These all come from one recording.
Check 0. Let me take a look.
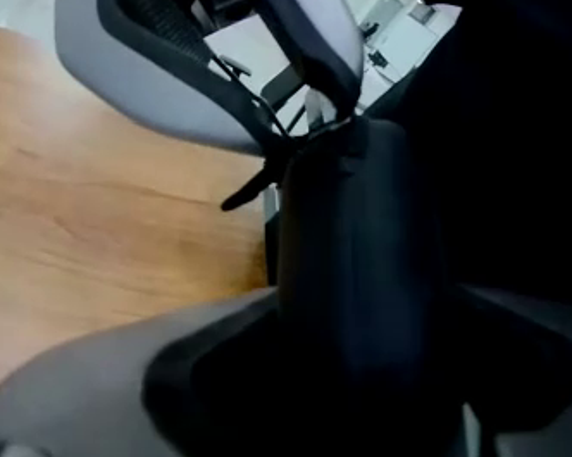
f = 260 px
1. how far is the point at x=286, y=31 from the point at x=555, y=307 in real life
approx. 11.8 cm
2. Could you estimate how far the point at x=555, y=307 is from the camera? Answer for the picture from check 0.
approx. 5.5 cm
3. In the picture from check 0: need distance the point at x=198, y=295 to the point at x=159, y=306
approx. 5.6 cm
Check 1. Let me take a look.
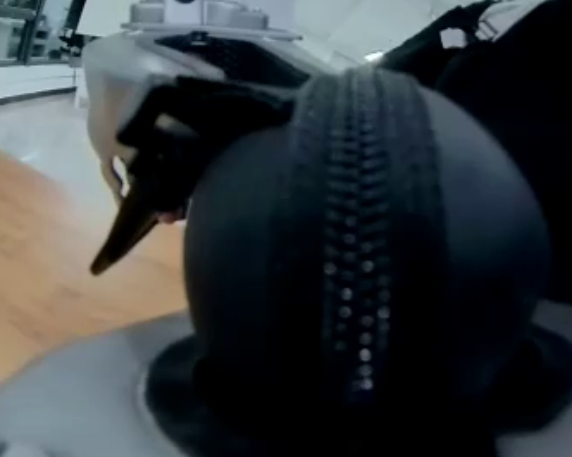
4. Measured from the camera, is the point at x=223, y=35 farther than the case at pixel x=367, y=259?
yes
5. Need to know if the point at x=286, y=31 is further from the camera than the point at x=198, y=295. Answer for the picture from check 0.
no
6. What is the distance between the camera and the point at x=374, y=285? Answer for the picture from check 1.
approx. 7.1 cm
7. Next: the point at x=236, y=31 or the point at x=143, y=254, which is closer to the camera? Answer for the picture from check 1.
the point at x=236, y=31
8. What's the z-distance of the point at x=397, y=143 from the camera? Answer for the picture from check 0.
approx. 8.7 cm
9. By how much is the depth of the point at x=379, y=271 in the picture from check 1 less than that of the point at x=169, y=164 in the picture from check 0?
39.0 cm
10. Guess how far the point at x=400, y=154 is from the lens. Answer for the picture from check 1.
approx. 7.0 cm
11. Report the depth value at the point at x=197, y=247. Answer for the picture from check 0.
approx. 41.9 cm
